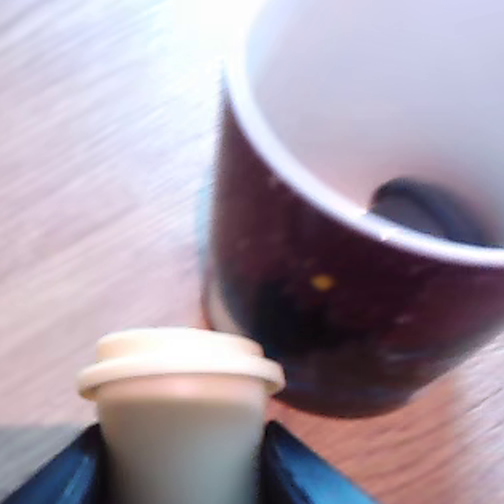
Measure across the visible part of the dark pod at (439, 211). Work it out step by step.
Actual size ~ 2.8 cm
Edge pixels: (375, 190), (489, 228)
Size in pixels = sqrt((489 - 375)**2 + (228 - 190)**2) = 120 px
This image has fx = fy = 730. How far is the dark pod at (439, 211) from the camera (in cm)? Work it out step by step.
Depth = focal length * actual size / size in pixels = 730 * 2.8 / 120 = 17.0 cm
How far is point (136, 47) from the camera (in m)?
0.254
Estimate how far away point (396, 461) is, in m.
0.178
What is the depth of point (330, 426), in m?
0.182
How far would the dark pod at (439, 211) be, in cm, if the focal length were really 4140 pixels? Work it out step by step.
Depth = focal length * actual size / size in pixels = 4140 * 2.8 / 120 = 96.6 cm
